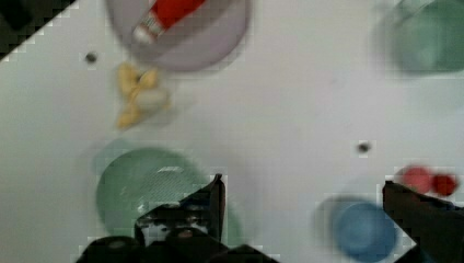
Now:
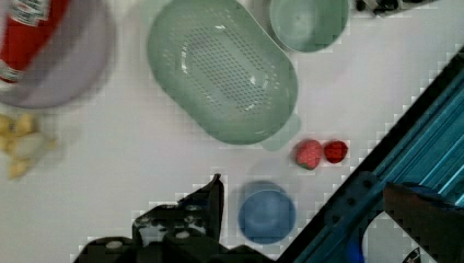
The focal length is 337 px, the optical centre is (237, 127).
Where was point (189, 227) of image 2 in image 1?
on the gripper
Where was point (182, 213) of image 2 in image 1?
on the gripper
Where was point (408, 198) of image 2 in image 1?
on the gripper
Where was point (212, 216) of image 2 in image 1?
on the gripper
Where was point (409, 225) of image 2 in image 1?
on the gripper
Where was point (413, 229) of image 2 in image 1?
on the gripper
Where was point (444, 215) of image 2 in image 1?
on the gripper
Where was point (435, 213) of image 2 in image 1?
on the gripper
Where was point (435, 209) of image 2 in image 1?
on the gripper
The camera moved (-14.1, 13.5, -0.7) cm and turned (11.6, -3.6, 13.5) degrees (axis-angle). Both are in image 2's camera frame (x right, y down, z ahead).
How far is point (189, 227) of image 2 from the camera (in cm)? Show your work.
In image 1: it moves with the camera, so can't triangulate
Estimated depth ≈ 10.4 cm
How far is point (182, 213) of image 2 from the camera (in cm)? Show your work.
In image 1: it moves with the camera, so can't triangulate
Estimated depth ≈ 11.7 cm
